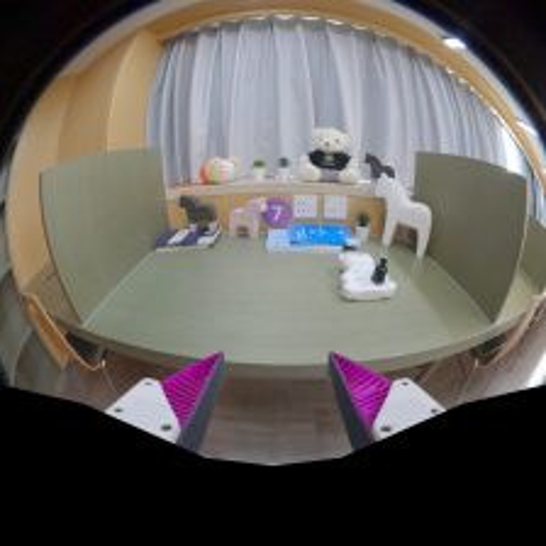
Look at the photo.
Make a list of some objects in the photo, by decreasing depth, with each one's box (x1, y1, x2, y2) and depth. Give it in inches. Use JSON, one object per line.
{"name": "small potted plant", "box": [254, 158, 266, 183], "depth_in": 32.7}
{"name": "purple round number sign", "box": [261, 197, 292, 227], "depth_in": 31.1}
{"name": "small potted plant", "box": [278, 156, 290, 183], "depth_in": 30.8}
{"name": "orange and white plush toy", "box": [200, 156, 241, 185], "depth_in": 30.2}
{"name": "white wall socket", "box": [292, 195, 317, 219], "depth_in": 30.1}
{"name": "white wall socket", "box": [324, 195, 346, 219], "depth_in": 29.7}
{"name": "white teddy bear", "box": [300, 129, 361, 185], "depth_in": 29.4}
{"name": "dark gray horse figurine", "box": [178, 195, 217, 232], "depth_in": 29.0}
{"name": "dark gray horse figurine", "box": [363, 154, 395, 180], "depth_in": 28.9}
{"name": "pink horse figurine", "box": [229, 197, 268, 239], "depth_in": 28.6}
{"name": "small potted plant", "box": [356, 212, 370, 241], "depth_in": 28.6}
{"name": "dark blue book", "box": [154, 229, 222, 251], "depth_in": 28.1}
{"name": "blue book", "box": [288, 224, 358, 246], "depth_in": 28.1}
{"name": "white horse figurine", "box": [375, 173, 431, 258], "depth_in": 24.4}

